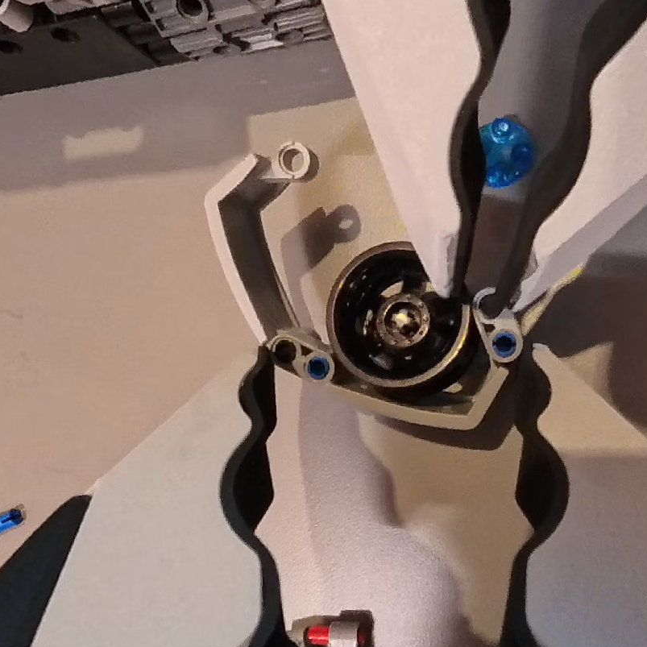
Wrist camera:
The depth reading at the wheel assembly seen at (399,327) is 0.140 metres.
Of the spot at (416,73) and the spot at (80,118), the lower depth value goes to the spot at (416,73).
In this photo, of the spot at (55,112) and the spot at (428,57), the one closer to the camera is the spot at (428,57).
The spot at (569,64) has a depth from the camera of 0.160 metres.
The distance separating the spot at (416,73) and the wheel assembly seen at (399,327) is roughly 0.060 metres.
